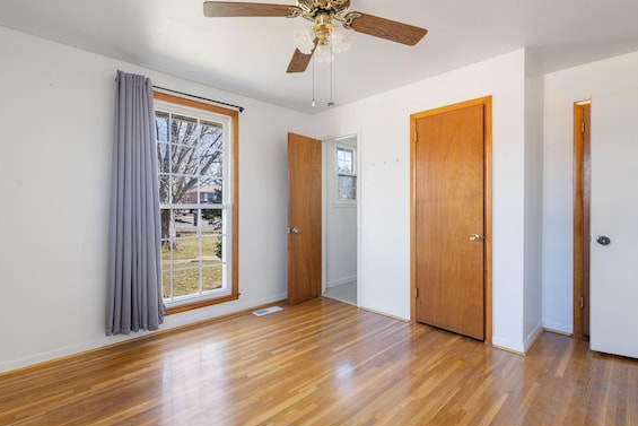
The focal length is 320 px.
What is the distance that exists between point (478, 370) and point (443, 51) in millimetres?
2556

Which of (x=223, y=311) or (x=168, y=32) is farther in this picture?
(x=223, y=311)

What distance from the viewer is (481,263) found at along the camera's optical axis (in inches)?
117

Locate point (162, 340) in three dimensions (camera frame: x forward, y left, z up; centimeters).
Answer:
(285, 146, -118)

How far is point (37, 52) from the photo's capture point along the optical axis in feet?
7.91

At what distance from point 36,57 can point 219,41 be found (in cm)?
143

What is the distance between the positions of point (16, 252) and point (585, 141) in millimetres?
4900

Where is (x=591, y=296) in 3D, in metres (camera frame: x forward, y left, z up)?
(2.78, -2.28, -0.71)

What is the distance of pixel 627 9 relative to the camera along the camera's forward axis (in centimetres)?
225

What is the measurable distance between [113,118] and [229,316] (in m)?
2.30

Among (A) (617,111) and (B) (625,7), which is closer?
(B) (625,7)

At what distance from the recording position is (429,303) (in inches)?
130

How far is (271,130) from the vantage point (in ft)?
13.4

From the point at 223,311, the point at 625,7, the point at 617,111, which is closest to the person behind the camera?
the point at 625,7

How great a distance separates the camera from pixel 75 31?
2348 mm

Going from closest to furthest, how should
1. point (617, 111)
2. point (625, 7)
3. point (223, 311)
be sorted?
point (625, 7), point (617, 111), point (223, 311)

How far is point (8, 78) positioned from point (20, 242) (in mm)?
1228

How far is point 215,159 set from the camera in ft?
11.9

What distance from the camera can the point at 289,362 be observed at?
2.47 m

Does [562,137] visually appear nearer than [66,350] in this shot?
No

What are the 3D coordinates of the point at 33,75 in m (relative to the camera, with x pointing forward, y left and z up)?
(2.39, 2.22, 1.07)

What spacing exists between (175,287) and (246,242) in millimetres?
942

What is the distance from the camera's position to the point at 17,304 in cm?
228
